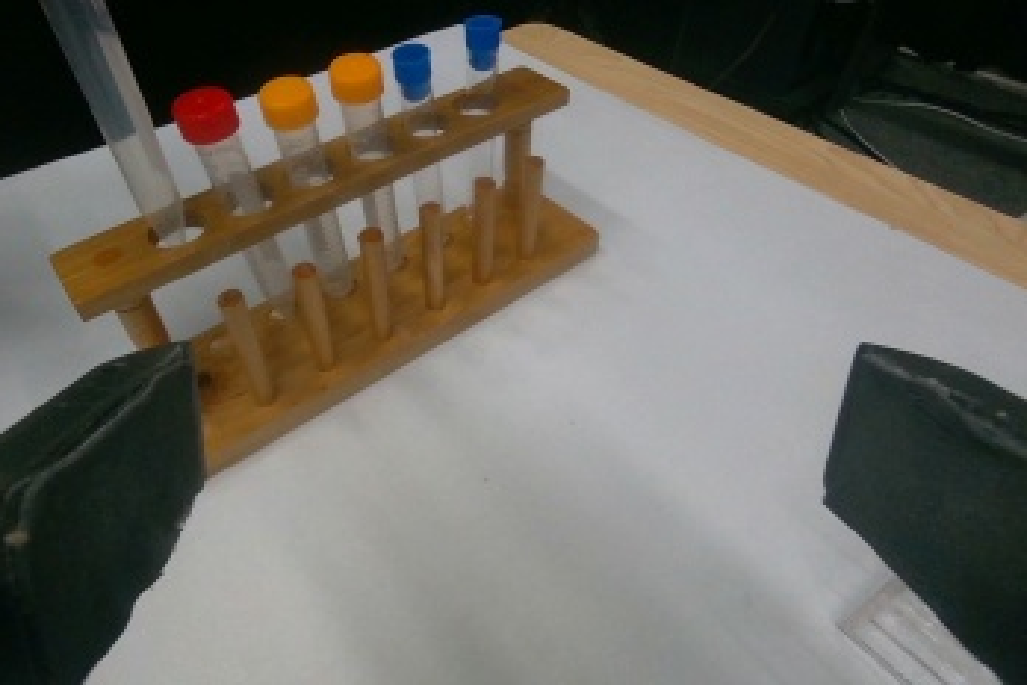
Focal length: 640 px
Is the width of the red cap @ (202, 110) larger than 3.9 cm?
no

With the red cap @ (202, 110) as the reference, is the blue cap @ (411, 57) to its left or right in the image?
right

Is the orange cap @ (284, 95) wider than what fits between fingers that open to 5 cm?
no

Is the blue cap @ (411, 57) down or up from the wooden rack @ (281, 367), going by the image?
up

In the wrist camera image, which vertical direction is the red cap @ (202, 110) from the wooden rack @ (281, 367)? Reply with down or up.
up

